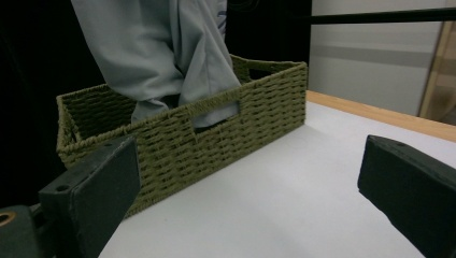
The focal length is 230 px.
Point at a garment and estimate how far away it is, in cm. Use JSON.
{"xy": [154, 39], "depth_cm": 28.7}
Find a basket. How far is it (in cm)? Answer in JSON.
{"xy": [183, 155], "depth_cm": 32.2}
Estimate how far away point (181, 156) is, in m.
0.32
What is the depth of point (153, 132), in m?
0.29
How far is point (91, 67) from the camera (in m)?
0.93
